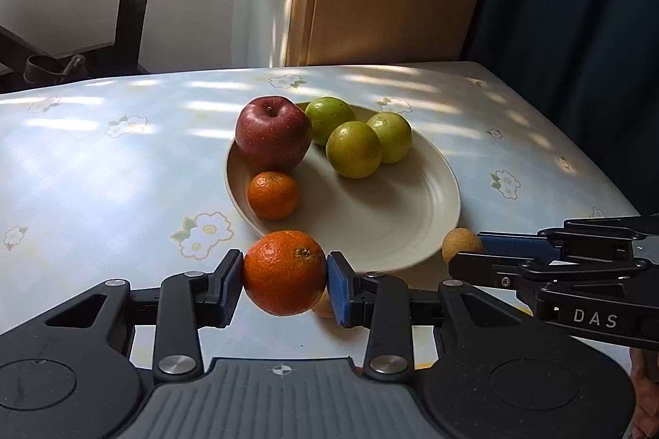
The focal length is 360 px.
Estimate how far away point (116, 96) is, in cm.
38.7
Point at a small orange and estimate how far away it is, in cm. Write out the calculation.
Position in the image: (272, 192)
Edges: (247, 195), (298, 195)
Size in the image = 298 - 247 = 51 px
True size ≈ 3.7 cm
Distance = focal length * true size / size in the image = 360 * 3.7 / 51 = 26.1 cm
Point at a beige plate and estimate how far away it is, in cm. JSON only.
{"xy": [386, 220], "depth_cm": 28.0}
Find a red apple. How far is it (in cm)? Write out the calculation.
Position in the image: (272, 129)
Edges: (235, 134), (311, 134)
Size in the image = 311 - 235 = 76 px
True size ≈ 5.9 cm
Distance = focal length * true size / size in the image = 360 * 5.9 / 76 = 27.9 cm
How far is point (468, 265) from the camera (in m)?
0.173
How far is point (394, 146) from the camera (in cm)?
31.0
